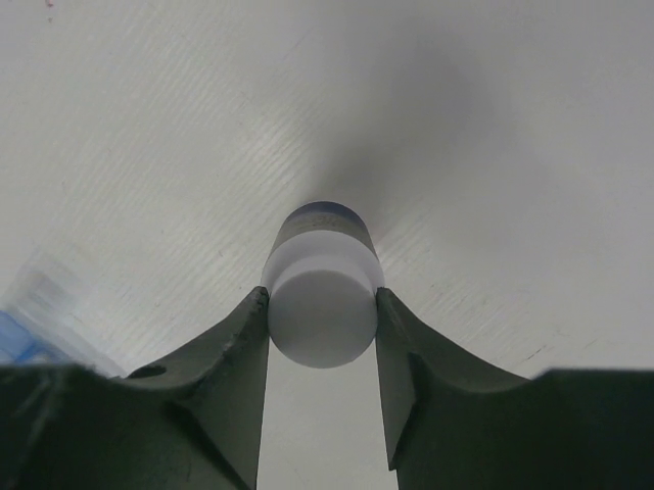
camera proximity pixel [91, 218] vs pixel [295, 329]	Pixel [295, 329].
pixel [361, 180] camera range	21.8 centimeters.
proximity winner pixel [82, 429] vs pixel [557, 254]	Pixel [82, 429].
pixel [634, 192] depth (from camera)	21.4 centimeters.
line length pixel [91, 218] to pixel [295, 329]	16.5 centimeters.
